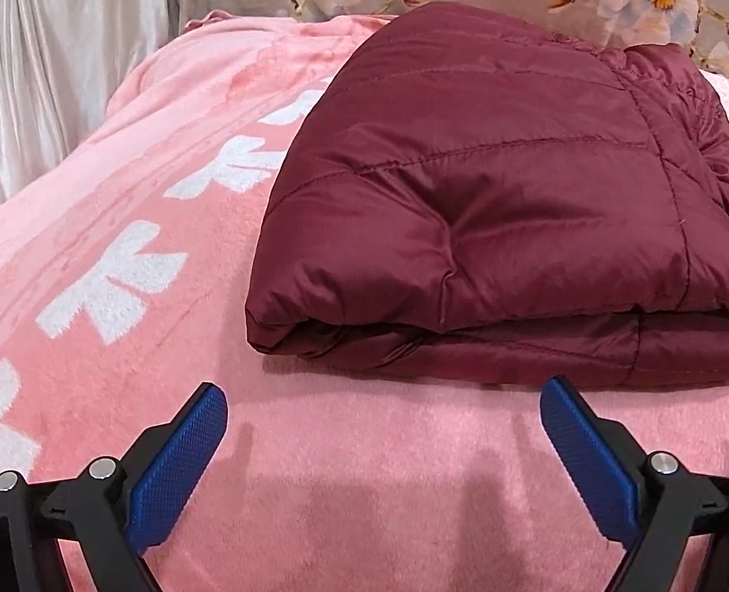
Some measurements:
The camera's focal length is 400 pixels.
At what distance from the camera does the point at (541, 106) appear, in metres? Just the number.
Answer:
0.145
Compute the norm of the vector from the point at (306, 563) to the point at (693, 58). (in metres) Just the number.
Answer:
0.905
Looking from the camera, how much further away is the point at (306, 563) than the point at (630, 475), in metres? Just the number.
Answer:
0.049
